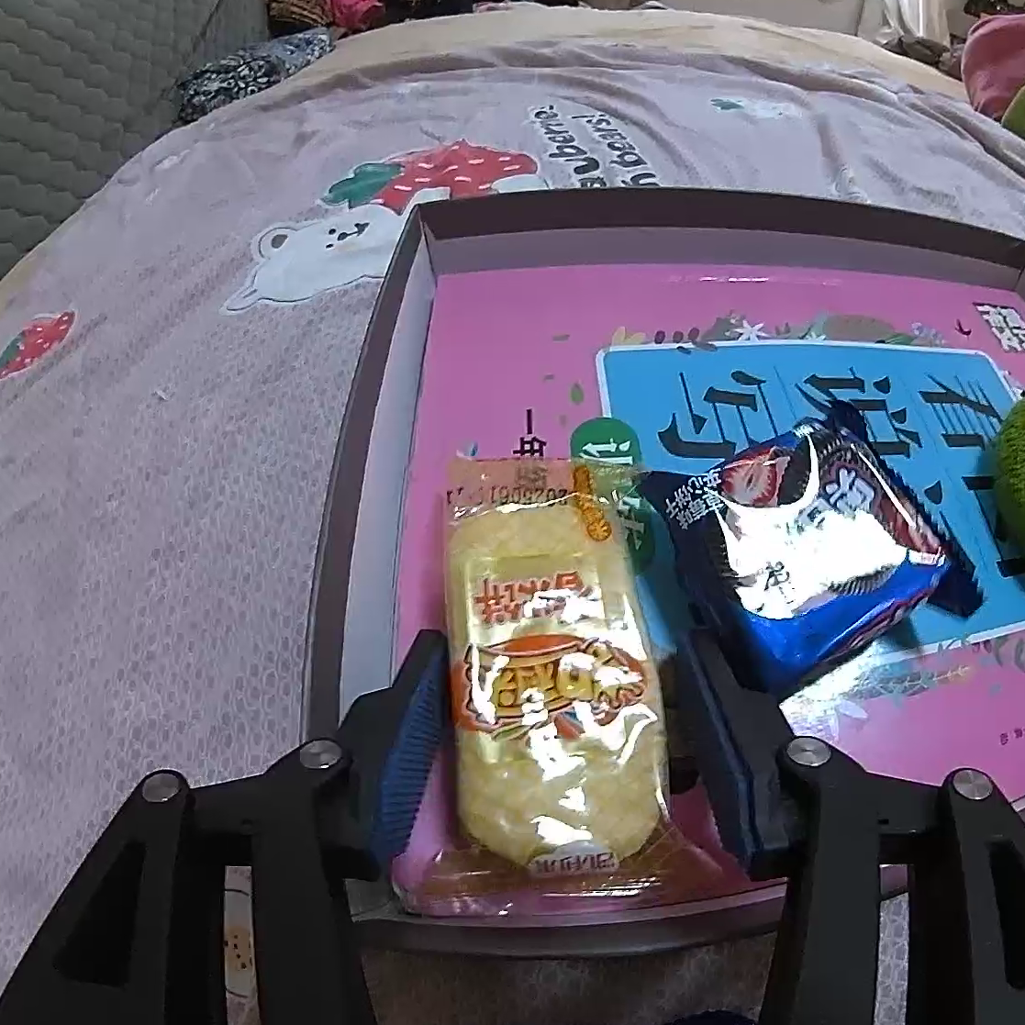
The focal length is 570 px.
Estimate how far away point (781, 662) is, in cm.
10.5
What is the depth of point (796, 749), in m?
0.074
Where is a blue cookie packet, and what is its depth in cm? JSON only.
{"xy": [806, 546], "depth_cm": 11.3}
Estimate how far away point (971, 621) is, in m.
0.125
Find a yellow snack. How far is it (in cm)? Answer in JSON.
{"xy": [556, 691], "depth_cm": 9.7}
